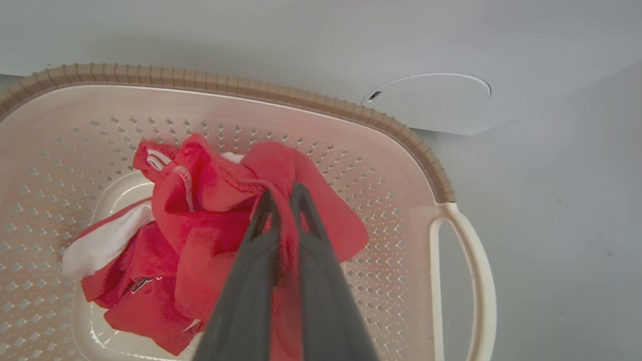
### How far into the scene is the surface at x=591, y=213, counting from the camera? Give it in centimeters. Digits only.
46.8

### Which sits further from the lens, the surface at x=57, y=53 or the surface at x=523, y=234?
surface at x=523, y=234

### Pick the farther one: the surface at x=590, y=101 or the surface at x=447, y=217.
surface at x=590, y=101

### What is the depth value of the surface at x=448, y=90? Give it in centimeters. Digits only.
27.8

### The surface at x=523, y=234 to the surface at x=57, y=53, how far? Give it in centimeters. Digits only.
55.7

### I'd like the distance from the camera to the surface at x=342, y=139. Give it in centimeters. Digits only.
24.1

